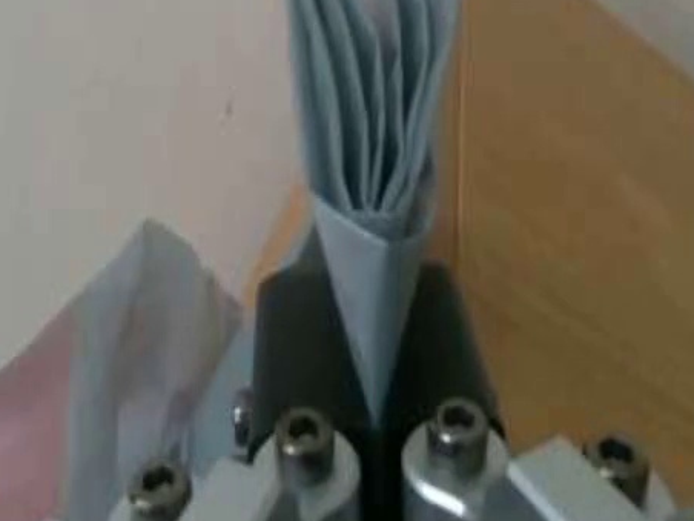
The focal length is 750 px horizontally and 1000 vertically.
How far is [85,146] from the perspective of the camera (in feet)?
1.391

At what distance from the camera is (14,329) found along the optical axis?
0.497 m

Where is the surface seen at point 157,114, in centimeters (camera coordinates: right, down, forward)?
(-10.7, -6.2, 40.7)

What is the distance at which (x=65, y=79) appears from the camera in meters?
0.406

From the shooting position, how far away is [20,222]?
0.456 meters

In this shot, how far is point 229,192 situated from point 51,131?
110 mm

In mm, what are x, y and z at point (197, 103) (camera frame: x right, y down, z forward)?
(-83, -65, 401)

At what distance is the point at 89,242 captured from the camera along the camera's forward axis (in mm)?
454

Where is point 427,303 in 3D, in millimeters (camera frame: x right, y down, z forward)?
(13, 5, 126)

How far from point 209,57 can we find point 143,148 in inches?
2.45

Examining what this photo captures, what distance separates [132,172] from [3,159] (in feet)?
0.277

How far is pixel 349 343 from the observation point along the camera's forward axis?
117 mm

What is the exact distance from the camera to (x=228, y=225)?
43.2 centimetres

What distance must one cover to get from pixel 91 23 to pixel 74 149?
64mm

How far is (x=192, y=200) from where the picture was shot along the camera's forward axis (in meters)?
0.428

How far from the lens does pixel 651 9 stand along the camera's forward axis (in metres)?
0.345
